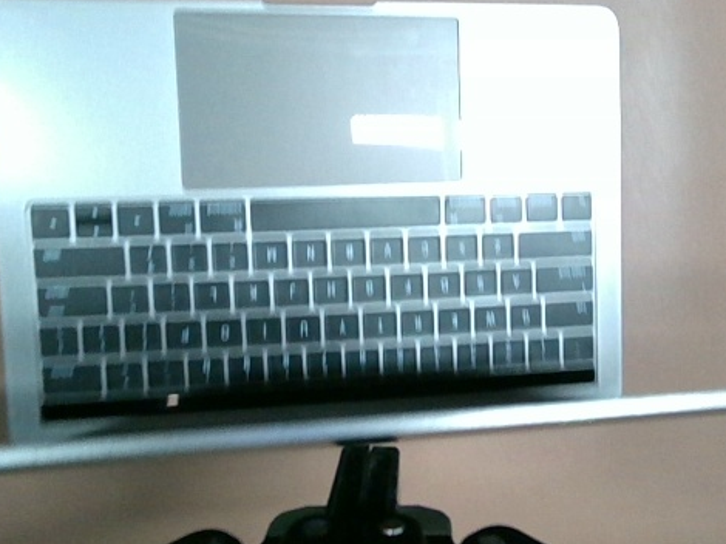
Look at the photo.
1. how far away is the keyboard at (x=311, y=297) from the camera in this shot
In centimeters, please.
29.5
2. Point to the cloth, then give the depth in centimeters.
can't see any cloth
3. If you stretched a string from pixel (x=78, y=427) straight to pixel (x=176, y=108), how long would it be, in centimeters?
15.7
